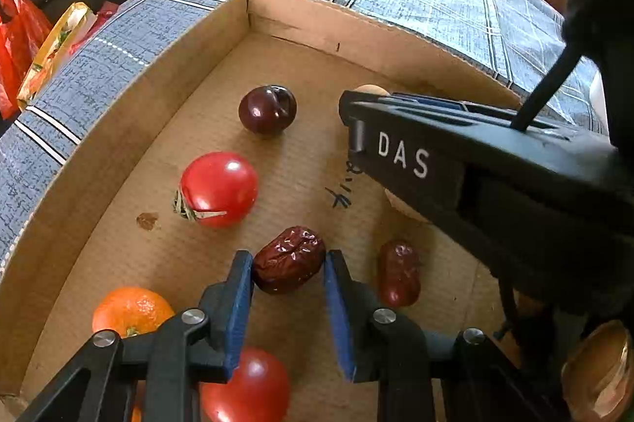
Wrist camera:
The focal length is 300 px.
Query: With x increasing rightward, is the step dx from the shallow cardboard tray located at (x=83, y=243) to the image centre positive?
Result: yes
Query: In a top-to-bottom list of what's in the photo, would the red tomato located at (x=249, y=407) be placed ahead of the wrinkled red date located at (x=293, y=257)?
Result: no
